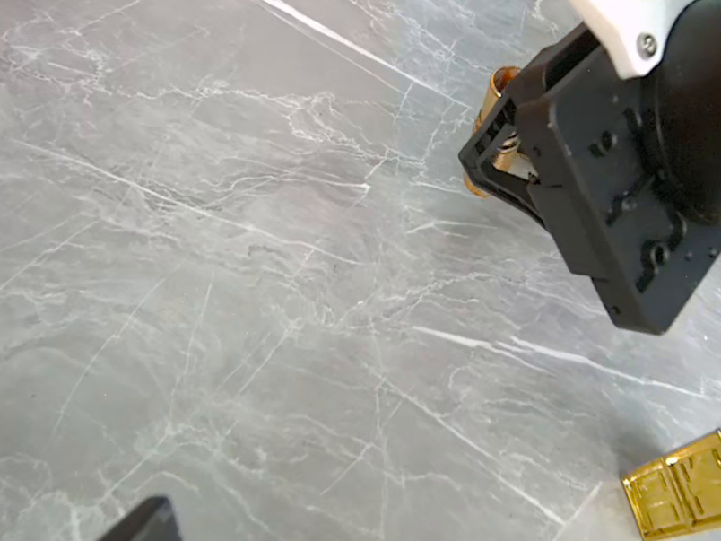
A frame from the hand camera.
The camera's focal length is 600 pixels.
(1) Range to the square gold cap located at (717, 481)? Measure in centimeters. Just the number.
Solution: 16.7
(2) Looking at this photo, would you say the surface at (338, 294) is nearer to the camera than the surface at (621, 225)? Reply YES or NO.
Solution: NO
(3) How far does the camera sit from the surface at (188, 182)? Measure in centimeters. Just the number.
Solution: 27.8
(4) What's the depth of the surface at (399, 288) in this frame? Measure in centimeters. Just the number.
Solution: 25.9
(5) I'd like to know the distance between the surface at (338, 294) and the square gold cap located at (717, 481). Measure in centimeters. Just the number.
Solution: 15.1
